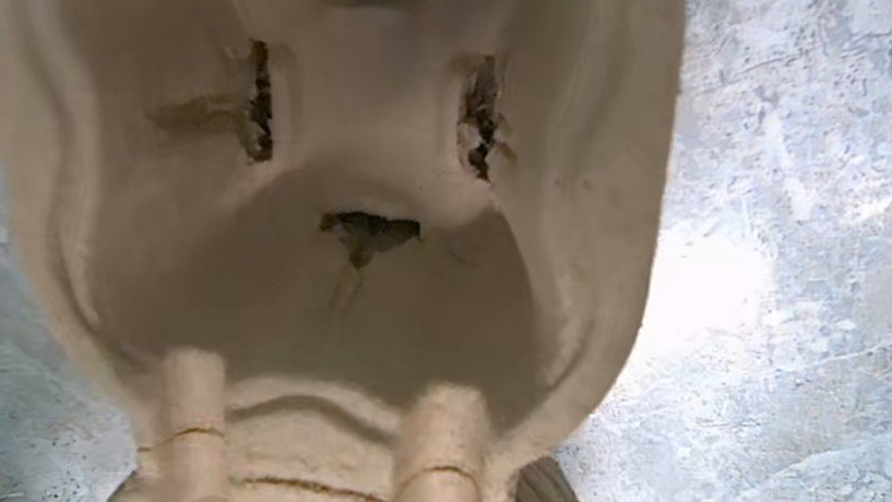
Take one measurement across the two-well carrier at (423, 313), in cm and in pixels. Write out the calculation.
Real span ≈ 10.0 cm
Edges: (47, 313), (643, 313)
Span in the image = 643 − 47 = 596 px
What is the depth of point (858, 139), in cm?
16.5
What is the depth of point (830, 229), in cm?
17.2
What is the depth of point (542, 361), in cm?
11.4
